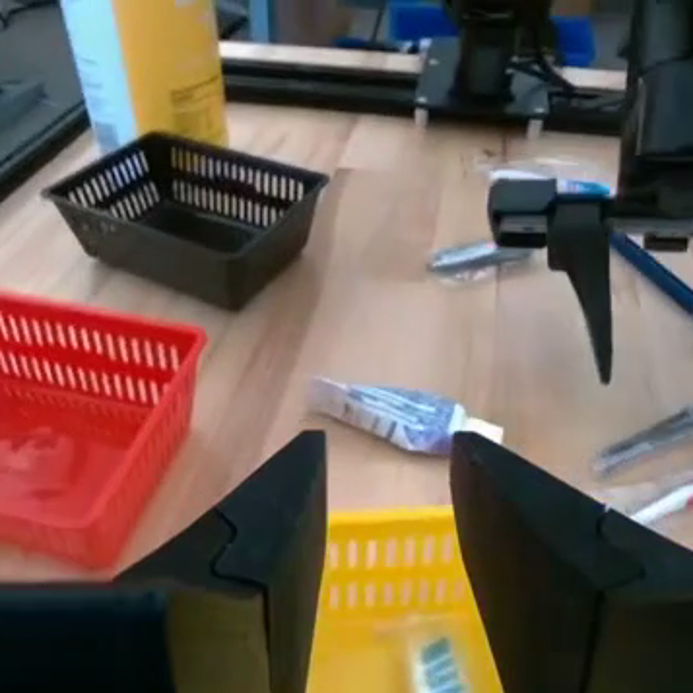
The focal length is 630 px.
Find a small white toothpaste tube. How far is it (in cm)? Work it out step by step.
Pixel: (414, 418)
Edges: (310, 403), (501, 435)
Size in pixels = √((501 − 310)² + (435 − 403)²) = 194 px
Real size ≈ 9.8 cm
Depth = focal length × real size ÷ size in pixels = 630 × 9.8 ÷ 194 = 31.8 cm
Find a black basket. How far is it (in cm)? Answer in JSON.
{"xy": [189, 212], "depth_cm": 47.5}
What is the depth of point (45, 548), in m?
0.261
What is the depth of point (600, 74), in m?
0.699
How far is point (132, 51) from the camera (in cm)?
43.0
